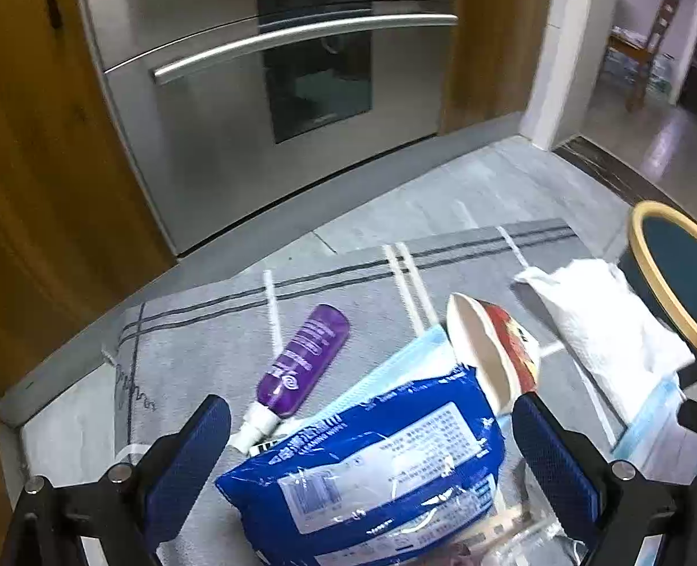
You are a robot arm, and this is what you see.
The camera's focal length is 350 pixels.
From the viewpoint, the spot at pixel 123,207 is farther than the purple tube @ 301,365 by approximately 0.158 meters.
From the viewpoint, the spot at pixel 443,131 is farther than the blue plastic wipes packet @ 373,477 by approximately 0.566 meters.
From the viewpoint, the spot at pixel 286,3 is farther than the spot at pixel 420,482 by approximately 0.173 meters.
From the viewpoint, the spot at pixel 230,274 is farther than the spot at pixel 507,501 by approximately 0.430 meters.
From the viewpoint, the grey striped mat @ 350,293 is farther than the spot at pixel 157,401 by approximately 0.068 meters.
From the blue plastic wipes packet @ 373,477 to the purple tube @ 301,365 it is 0.094 meters.
